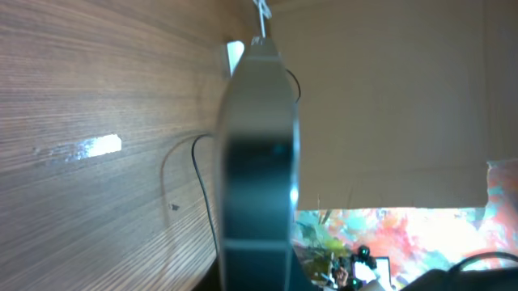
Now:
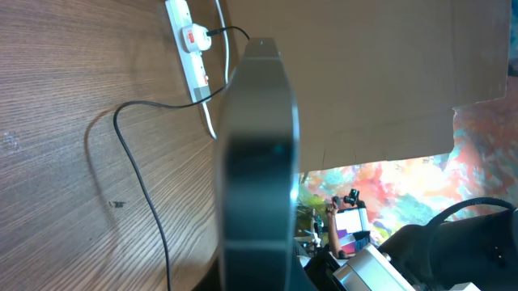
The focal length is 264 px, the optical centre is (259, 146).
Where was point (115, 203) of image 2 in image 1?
[172, 205]
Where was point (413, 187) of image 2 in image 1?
[443, 243]
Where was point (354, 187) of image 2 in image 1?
[377, 235]
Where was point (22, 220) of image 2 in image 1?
[114, 204]
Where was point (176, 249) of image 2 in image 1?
[211, 259]
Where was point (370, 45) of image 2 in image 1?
[403, 94]
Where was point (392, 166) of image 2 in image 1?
[420, 217]
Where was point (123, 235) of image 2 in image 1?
[174, 235]
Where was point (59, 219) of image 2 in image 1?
[135, 209]
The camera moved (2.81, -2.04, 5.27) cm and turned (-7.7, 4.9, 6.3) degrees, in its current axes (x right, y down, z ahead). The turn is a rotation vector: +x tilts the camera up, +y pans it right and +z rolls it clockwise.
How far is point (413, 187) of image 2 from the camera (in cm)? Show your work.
In image 1: (443, 243)
Lens distortion: small
Corrected for the turn = (443, 243) rotated by (7.7, -4.9, -6.3) degrees = (413, 183)
Disparity in y = 183 − 187 = -4 px, too small to triangulate
Depth by eye ≈ 233.3 cm
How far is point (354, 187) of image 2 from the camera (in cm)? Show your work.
In image 1: (377, 235)
Lens distortion: small
Corrected for the turn = (377, 235) rotated by (7.7, -4.9, -6.3) degrees = (354, 183)
Disparity in y = 183 − 187 = -4 px, too small to triangulate
Depth by eye ≈ 242.7 cm
